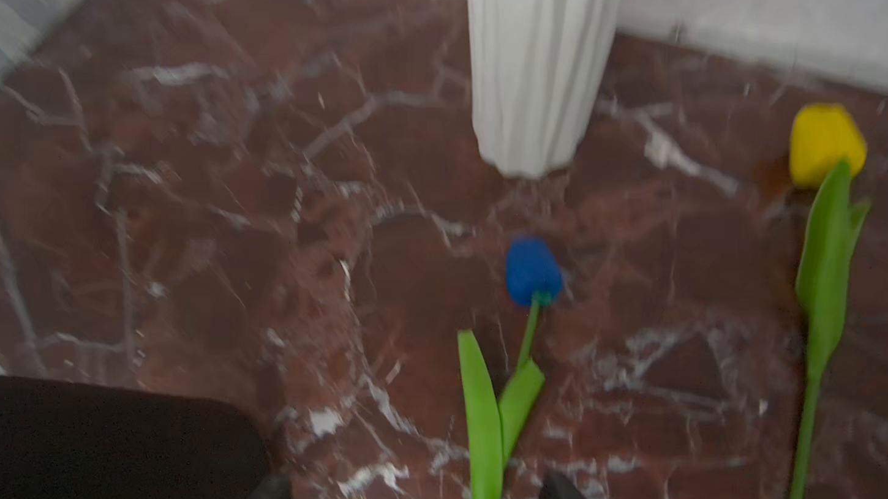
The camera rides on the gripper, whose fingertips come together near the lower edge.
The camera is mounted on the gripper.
Is the yellow tulip at 828,144 at a distance of less than 0.2 metres from the tips of the gripper fingers?
No.
